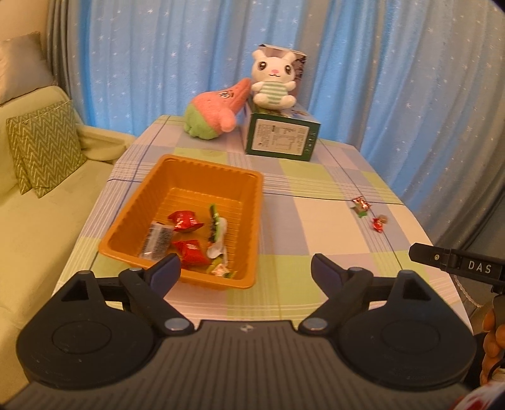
Looking at this photo, what's the depth of the white bunny plush at column 272, row 74 in cm? ~57.5 cm
Is the red candy at column 185, row 219 more than 8 cm wide, edge to edge? True or false? False
nearer the camera? the orange tray at column 177, row 184 or the zigzag cushion at column 56, row 145 The orange tray
